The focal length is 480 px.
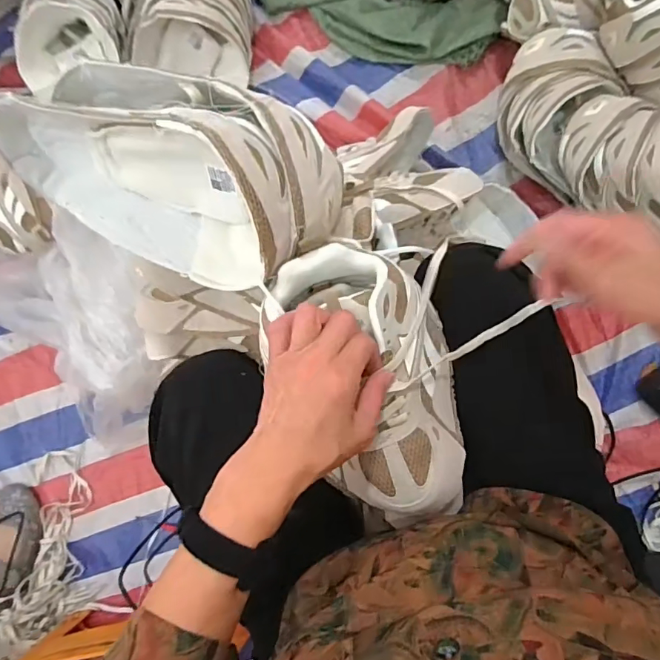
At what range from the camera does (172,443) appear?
1.570ft

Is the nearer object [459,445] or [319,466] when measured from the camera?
[319,466]

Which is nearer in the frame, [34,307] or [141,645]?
[141,645]

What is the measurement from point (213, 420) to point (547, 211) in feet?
2.17

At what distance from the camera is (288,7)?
0.95 meters

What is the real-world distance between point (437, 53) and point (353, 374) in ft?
2.42

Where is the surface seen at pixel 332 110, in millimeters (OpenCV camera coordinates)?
(9, -386, 899)

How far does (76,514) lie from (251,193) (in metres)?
0.83

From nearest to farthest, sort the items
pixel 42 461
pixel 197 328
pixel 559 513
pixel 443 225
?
pixel 559 513 < pixel 197 328 < pixel 443 225 < pixel 42 461

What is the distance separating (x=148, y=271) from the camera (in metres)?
0.50

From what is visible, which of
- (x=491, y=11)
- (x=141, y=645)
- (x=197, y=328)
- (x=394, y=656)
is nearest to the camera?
(x=394, y=656)

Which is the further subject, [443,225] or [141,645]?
[443,225]

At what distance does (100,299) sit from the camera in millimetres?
755

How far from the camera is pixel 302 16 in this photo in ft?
3.10

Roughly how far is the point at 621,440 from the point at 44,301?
0.99m

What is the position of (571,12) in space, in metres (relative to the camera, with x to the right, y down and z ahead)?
(0.359, -0.465, 0.728)

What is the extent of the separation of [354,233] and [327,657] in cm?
35.5

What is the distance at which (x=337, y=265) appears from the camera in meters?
0.41

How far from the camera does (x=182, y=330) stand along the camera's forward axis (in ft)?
1.80

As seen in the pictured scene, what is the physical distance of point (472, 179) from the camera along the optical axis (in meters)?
0.58

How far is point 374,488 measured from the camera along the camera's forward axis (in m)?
0.41

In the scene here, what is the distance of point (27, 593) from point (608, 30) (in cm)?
129.8

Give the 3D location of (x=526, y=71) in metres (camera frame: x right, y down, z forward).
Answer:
(0.315, -0.405, 0.778)
